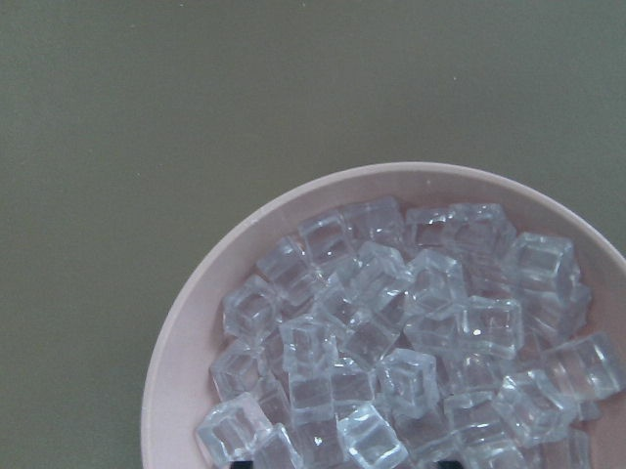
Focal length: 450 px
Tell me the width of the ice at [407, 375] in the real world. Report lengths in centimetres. approximately 2.5 centimeters
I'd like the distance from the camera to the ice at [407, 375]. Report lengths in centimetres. approximately 21.1 centimeters
